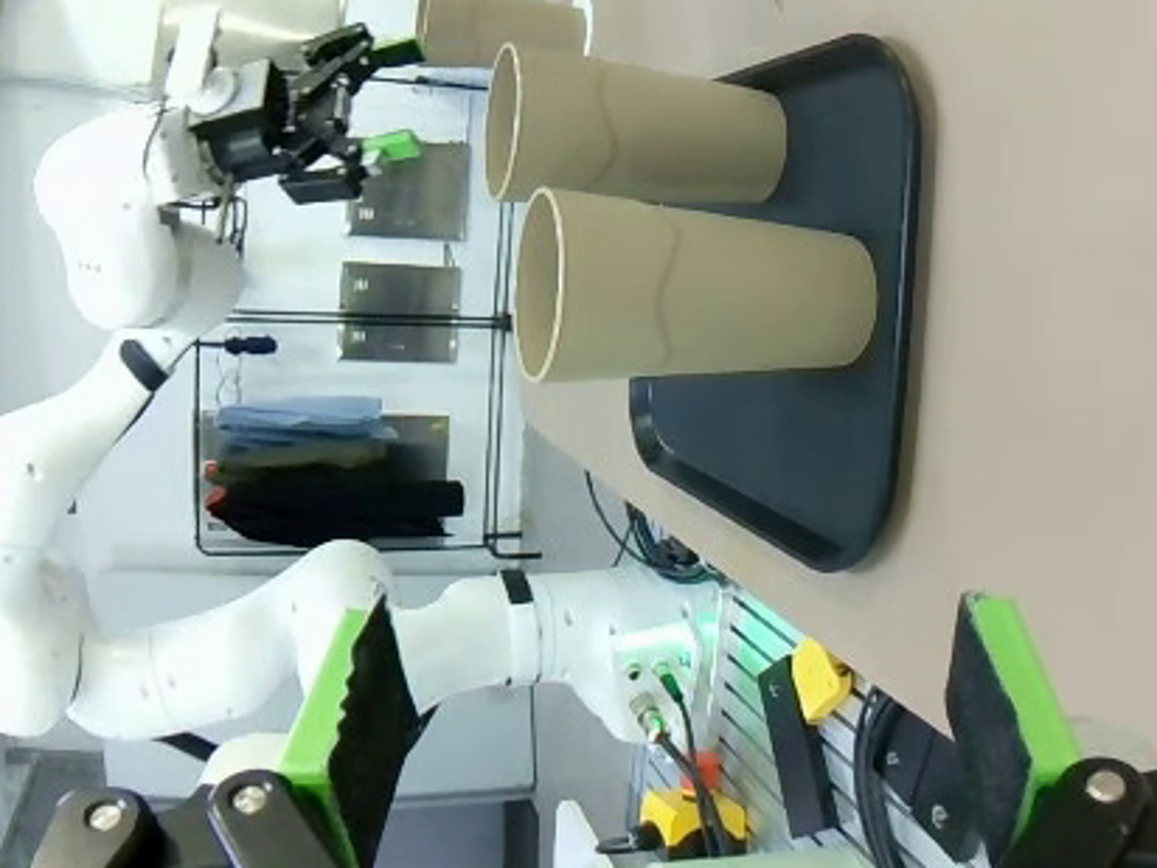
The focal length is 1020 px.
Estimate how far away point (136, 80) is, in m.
3.818
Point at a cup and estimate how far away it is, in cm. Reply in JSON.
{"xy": [630, 287], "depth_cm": 42.0}
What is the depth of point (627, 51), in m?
0.833
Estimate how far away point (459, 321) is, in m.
4.177
